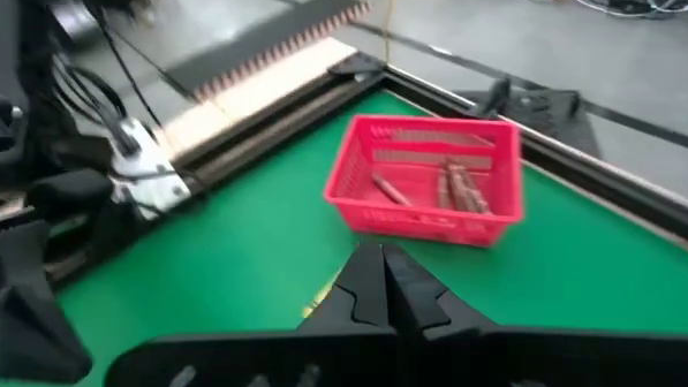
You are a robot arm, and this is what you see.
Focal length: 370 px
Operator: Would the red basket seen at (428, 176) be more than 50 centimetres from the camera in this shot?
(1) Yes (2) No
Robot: (2) No
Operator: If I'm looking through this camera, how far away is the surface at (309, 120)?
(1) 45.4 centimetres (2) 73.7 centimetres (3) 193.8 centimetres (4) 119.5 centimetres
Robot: (1) 45.4 centimetres
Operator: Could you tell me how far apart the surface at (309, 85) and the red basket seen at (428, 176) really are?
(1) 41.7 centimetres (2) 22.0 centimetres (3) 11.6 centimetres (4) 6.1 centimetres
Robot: (2) 22.0 centimetres
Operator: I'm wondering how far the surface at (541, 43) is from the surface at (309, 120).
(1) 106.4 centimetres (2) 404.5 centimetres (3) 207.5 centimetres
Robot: (3) 207.5 centimetres
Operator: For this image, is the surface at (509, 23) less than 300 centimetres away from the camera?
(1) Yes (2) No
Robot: (1) Yes
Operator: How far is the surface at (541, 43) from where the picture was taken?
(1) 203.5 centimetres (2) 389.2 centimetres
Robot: (1) 203.5 centimetres
